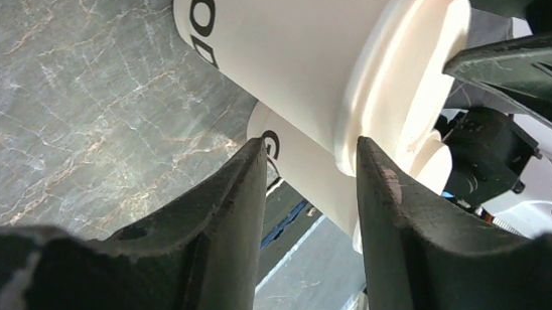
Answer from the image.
Distance of the cup at (x=333, y=33) from the gripper fingertips?
Options: 40 mm | 100 mm | 63 mm | 160 mm
40 mm

